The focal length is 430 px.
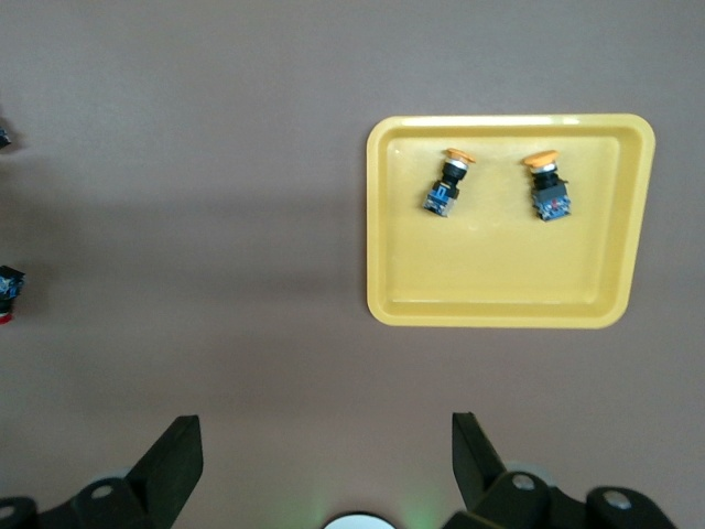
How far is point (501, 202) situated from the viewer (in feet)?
1.767

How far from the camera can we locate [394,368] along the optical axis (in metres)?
0.609

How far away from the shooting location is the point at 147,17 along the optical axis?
1.660 feet

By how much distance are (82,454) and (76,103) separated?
0.542 metres

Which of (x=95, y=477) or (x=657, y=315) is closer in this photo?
(x=657, y=315)

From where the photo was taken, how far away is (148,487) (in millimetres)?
114

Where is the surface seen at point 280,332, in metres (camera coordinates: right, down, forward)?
(-0.106, 0.094, 0.605)

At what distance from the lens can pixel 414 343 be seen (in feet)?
1.958

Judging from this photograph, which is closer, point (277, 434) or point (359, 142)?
point (359, 142)

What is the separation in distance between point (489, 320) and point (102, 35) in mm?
599

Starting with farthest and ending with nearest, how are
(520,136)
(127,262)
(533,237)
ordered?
(127,262), (533,237), (520,136)

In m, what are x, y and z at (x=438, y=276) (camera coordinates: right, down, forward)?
(0.112, 0.013, 0.570)

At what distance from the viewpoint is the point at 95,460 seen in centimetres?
68.8

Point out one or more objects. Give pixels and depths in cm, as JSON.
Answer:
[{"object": "yellow tray", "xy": [496, 313], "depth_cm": 56.1}]

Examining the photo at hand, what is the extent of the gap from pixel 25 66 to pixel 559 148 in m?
0.670

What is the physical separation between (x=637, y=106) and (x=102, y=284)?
73.2 centimetres

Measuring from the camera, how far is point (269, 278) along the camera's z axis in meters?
0.585

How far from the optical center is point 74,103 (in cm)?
53.8
